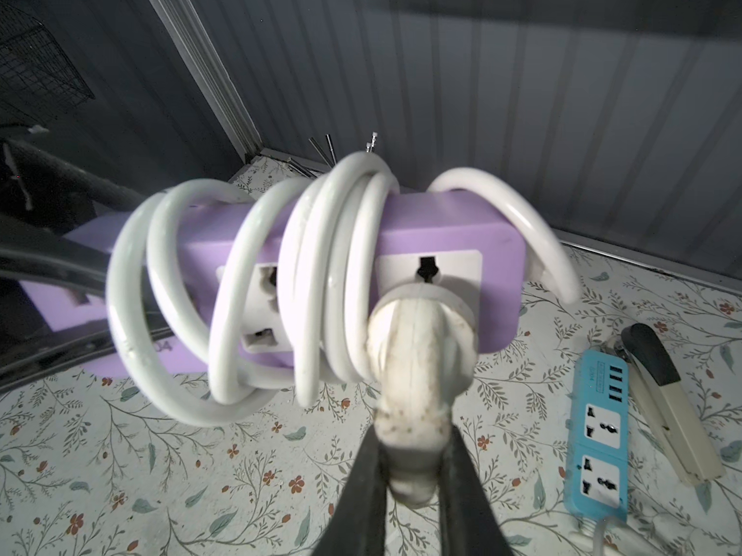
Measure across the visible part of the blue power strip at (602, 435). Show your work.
Actual size ≈ 5.7 cm
Opposite edges: (569, 434), (626, 436)
Size in the image = √((626 − 569)² + (436 − 434)²) = 57 px
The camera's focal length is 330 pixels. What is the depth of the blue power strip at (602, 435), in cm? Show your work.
Depth = focal length × actual size / size in the image = 330 × 5.7 / 57 = 33.0 cm
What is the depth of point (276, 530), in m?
0.352
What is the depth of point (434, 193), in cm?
12.2
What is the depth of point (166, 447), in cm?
41.2
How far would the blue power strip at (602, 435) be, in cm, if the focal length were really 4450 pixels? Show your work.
Depth = focal length × actual size / size in the image = 4450 × 5.7 / 57 = 445.0 cm
